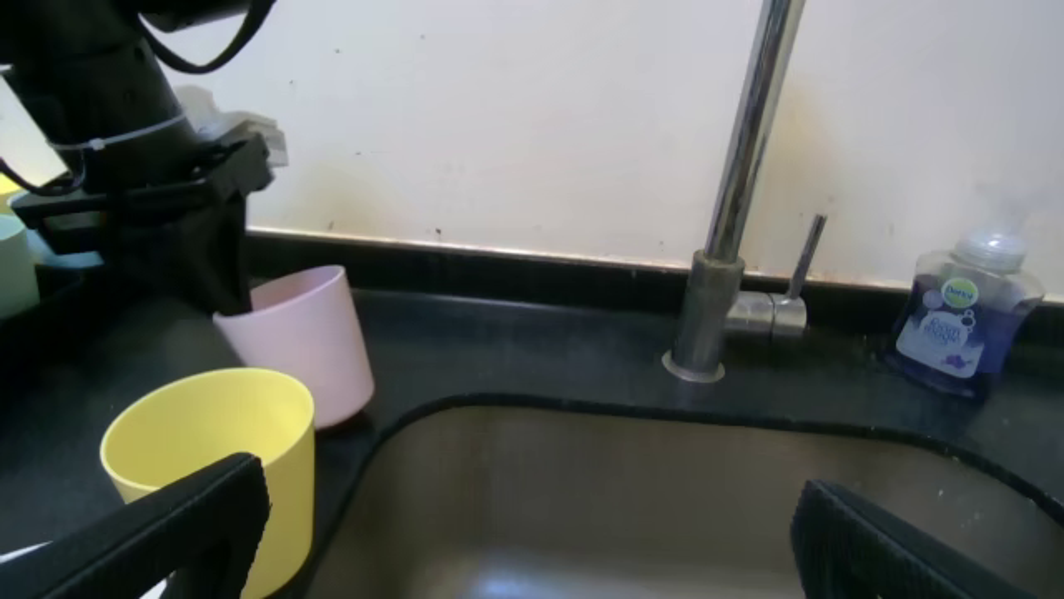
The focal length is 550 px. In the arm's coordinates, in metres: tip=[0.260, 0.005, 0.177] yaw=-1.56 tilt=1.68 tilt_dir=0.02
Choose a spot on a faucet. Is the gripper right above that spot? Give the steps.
Faucet: pixel (730, 198)
Where the gripper would land: below the picture
Offset right in the picture ≈ 0.109 m
Offset up in the picture ≈ 0.274 m
Picture right, in the arm's axes = (cos(yaw), sin(yaw)) = (cos(-1.56), sin(-1.56)) = (0.011, -1.000)
Picture up, in the arm's axes = (-sin(yaw), cos(yaw)) = (1.000, 0.011)
Move = offset right × picture right + offset up × picture up = 0.109 × (0.011, -1.000) + 0.274 × (1.000, 0.011) = (0.275, -0.106) m
New position = tip + move = (0.260, 0.005) + (0.275, -0.106) = (0.535, -0.101) m
Length of the move = √(0.275² + (-0.106)²) = 0.295 m
Lined up (within 0.02 m)? 0.295 ≥ 0.02, so no
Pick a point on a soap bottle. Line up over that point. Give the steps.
Soap bottle: pixel (961, 316)
Where the gripper would land: below the picture
Offset right in the picture ≈ 0.289 m
Offset up in the picture ≈ 0.281 m
Picture right, in the arm's axes = (cos(yaw), sin(yaw)) = (cos(-1.56), sin(-1.56)) = (0.011, -1.000)
Picture up, in the arm's axes = (-sin(yaw), cos(yaw)) = (1.000, 0.011)
Move = offset right × picture right + offset up × picture up = 0.289 × (0.011, -1.000) + 0.281 × (1.000, 0.011) = (0.284, -0.286) m
New position = tip + move = (0.260, 0.005) + (0.284, -0.286) = (0.544, -0.281) m
Length of the move = √(0.284² + (-0.286)²) = 0.403 m
Lined up before moving (within 0.02 m)? 0.403 ≥ 0.02, so no
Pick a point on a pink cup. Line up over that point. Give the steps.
Pink cup: pixel (300, 340)
Where the gripper would land: below the picture
Offset right in the picture ≈ -0.131 m
Offset up in the picture ≈ 0.160 m
Picture right, in the arm's axes = (cos(yaw), sin(yaw)) = (cos(-1.56), sin(-1.56)) = (0.011, -1.000)
Picture up, in the arm's axes = (-sin(yaw), cos(yaw)) = (1.000, 0.011)
Move = offset right × picture right + offset up × picture up = -0.131 × (0.011, -1.000) + 0.160 × (1.000, 0.011) = (0.159, 0.133) m
New position = tip + move = (0.260, 0.005) + (0.159, 0.133) = (0.419, 0.138) m
Length of the move = √(0.159² + 0.133²) = 0.207 m
Lined up before moving (within 0.02 m)? 0.207 ≥ 0.02, so no
